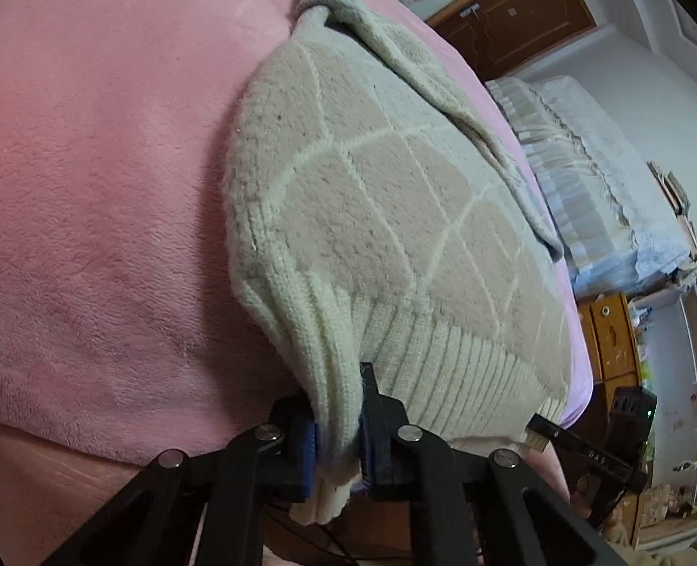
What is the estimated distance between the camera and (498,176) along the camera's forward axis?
31.8 cm

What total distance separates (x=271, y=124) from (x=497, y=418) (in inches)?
8.30

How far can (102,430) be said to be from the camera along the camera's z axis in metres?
0.060

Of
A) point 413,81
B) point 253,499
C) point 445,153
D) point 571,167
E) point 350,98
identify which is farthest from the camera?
point 571,167

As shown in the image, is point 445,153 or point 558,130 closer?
point 445,153

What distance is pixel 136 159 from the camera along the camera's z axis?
0.067 meters

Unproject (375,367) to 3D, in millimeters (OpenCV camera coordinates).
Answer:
(10, 30, 109)

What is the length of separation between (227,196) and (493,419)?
0.643ft

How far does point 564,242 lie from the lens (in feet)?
3.670

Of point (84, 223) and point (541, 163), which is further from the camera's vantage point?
point (541, 163)

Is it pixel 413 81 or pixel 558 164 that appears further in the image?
pixel 558 164

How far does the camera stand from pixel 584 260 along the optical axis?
3.338 ft

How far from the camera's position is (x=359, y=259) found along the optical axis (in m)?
0.104

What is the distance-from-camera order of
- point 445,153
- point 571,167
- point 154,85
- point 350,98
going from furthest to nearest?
point 571,167, point 445,153, point 350,98, point 154,85

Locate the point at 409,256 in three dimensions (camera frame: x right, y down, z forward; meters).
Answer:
(0.024, -0.010, 0.123)

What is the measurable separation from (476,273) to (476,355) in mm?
47

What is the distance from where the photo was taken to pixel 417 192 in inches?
6.00

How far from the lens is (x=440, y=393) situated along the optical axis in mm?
129

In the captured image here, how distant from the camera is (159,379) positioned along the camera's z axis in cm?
7.3

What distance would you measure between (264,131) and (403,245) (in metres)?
0.068

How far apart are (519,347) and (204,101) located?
8.90 inches

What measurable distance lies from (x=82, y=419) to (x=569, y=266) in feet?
4.676

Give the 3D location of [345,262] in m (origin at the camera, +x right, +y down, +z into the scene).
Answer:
(-0.001, -0.007, 0.099)
